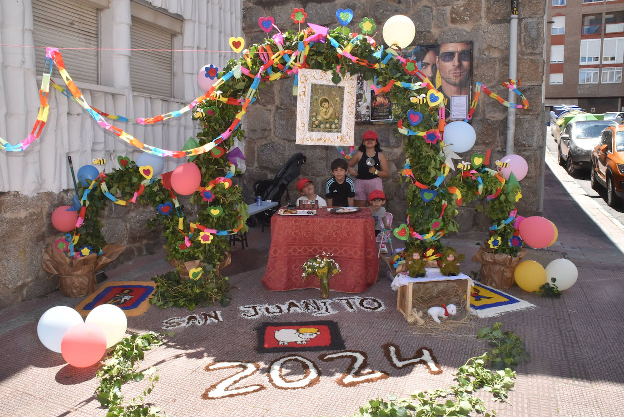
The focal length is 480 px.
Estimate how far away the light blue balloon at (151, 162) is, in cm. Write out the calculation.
Edges: (138, 155), (162, 171)
Physical size ≈ 31.8 cm
Apparent size = sqrt((162 - 138)^2 + (171 - 155)^2) = 29 px
Distance from the camera = focal length * physical size / apparent size = 480 * 31.8 / 29 = 526.3 cm
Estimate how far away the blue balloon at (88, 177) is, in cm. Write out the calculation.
Edges: (96, 168), (81, 185)
Physical size ≈ 25.2 cm
Apparent size = sqrt((96 - 81)^2 + (185 - 168)^2) = 23 px
Distance from the camera = focal length * physical size / apparent size = 480 * 25.2 / 23 = 525.9 cm
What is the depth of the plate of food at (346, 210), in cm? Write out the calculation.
Edges: (328, 211), (361, 209)
Physical size ≈ 39.5 cm
Apparent size = sqrt((361 - 328)^2 + (211 - 209)^2) = 33 px
Distance from the camera = focal length * physical size / apparent size = 480 * 39.5 / 33 = 574.5 cm
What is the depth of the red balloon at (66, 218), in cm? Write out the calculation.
Edges: (51, 217), (77, 217)
Physical size ≈ 28.9 cm
Apparent size = 77 - 51 = 26 px
Distance from the camera = focal length * physical size / apparent size = 480 * 28.9 / 26 = 533.5 cm
